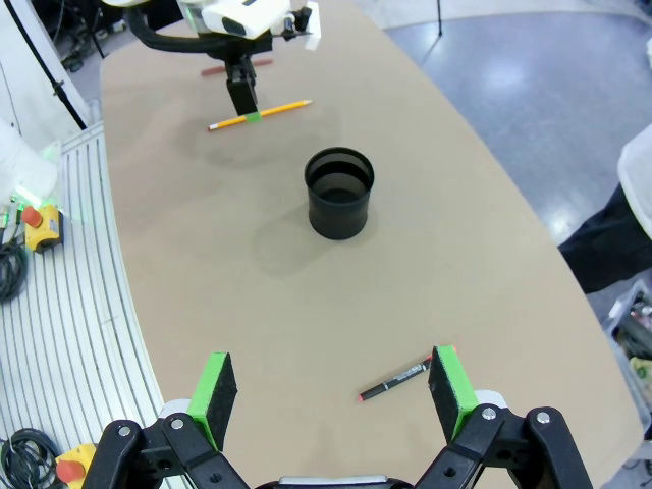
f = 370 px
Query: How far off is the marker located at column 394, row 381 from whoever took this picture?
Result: approximately 42 cm
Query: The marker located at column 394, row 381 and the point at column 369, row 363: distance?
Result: approximately 4 cm
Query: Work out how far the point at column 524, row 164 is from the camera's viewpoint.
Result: approximately 170 cm
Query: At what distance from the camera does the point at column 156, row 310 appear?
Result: approximately 47 cm
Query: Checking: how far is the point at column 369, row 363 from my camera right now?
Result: approximately 44 cm
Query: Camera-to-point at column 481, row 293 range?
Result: approximately 47 cm
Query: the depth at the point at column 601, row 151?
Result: approximately 176 cm
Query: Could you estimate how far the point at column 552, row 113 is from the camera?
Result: approximately 186 cm
